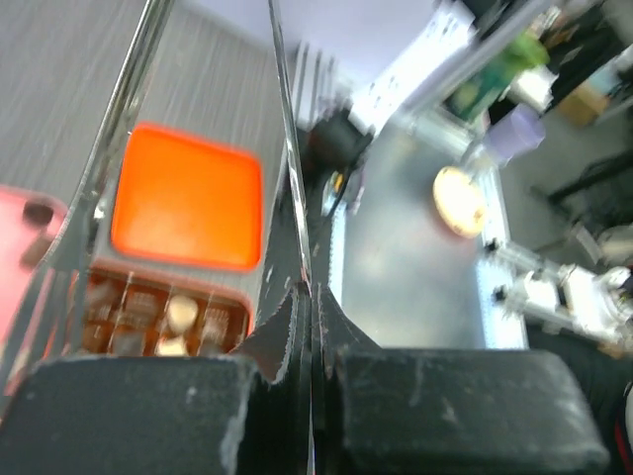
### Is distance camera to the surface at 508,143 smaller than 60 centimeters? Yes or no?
no

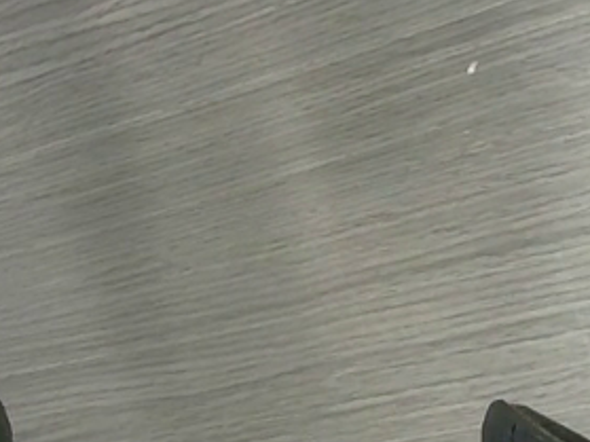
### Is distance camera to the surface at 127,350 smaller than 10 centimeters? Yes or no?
no

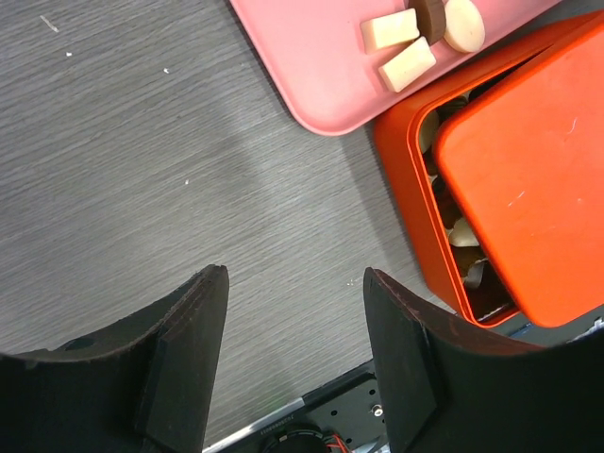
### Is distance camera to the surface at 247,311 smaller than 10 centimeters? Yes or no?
no

